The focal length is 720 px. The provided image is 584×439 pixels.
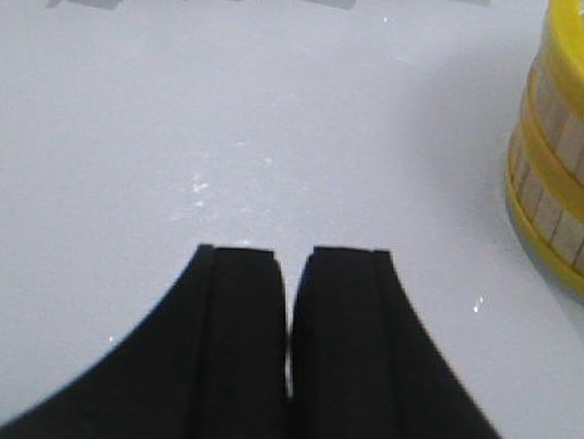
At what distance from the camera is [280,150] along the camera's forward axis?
51.5 centimetres

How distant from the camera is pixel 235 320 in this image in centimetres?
9.9

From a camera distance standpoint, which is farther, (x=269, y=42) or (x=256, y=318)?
(x=269, y=42)

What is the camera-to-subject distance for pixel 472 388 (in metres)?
0.41

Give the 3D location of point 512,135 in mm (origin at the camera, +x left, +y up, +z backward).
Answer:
(-152, 58, -497)

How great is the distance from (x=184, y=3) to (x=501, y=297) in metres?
0.38

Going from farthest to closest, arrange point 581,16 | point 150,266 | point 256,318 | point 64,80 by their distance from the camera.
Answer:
point 64,80 → point 150,266 → point 581,16 → point 256,318

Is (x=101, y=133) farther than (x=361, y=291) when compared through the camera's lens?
Yes

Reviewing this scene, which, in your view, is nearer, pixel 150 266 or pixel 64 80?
pixel 150 266

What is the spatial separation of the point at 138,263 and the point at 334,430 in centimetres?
38.9

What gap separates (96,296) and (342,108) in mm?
224

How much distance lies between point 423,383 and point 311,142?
43.7 centimetres

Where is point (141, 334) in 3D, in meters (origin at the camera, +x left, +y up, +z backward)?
(0.018, -0.014, -0.091)

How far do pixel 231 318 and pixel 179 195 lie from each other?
39.8cm

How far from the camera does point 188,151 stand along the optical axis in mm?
516

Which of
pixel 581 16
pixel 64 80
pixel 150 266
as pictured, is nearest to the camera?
pixel 581 16

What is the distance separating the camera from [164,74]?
57.1 centimetres

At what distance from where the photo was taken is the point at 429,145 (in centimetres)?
51.6

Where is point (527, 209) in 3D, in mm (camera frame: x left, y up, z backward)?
(-145, 7, -449)

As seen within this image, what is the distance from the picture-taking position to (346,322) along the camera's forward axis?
99 millimetres

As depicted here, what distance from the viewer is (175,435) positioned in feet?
0.24

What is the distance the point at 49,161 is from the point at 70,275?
0.10 meters

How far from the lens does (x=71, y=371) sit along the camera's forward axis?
1.363ft
